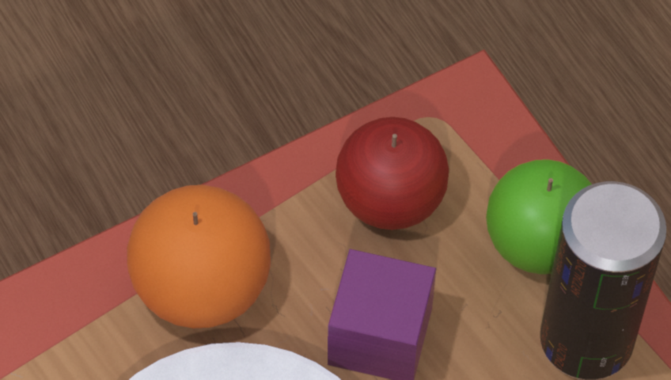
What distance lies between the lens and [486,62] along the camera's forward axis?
130.0 centimetres

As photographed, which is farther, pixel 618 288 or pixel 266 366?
pixel 266 366

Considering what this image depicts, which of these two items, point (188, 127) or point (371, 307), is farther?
point (188, 127)

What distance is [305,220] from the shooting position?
1.238m

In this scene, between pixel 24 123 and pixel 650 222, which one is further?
pixel 24 123

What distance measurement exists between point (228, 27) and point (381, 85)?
0.550ft

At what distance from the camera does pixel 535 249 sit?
1180 millimetres

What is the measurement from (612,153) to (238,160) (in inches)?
14.26

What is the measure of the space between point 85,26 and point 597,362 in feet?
3.543

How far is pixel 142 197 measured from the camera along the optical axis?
2.035 metres

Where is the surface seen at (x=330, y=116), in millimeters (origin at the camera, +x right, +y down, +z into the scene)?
(-5, -72, 2084)

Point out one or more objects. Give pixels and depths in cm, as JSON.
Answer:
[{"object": "can", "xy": [601, 279], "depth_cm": 108.4}]

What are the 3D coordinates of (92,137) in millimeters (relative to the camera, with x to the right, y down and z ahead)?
(-235, -51, 2069)

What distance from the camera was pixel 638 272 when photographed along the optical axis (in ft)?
3.548

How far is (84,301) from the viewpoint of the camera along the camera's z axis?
121.3 cm

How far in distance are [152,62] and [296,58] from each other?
0.143 m

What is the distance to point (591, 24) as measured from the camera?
2143 mm

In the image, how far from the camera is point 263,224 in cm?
118.5
